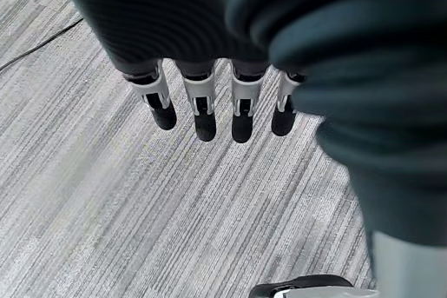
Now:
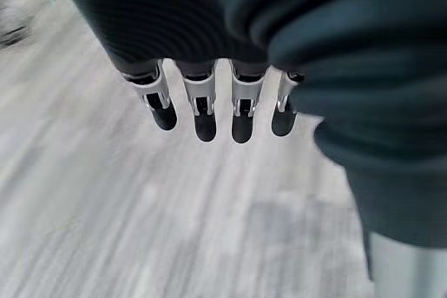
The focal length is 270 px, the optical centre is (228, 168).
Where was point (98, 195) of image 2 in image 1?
[179, 138]
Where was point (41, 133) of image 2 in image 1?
hidden
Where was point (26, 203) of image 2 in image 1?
[117, 134]
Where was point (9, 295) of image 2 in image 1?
[96, 213]
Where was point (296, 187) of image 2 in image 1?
hidden
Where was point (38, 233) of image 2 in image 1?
[125, 163]
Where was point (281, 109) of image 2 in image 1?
on the gripper
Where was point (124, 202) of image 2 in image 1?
[202, 149]
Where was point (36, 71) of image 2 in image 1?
hidden
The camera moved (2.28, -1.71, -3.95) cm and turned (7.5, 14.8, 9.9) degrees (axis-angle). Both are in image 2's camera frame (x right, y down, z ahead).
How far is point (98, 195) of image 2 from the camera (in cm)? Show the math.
In image 1: (179, 138)
Lens distortion: small
Corrected for the turn = (179, 138) rotated by (-7.5, -14.8, -9.9) degrees = (100, 188)
Disparity in y = 188 - 195 = -7 px, too small to triangulate
Depth by eye ≈ 55.1 cm
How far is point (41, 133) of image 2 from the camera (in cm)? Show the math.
In image 1: hidden, so can't triangulate
Depth by eye ≈ 58.2 cm
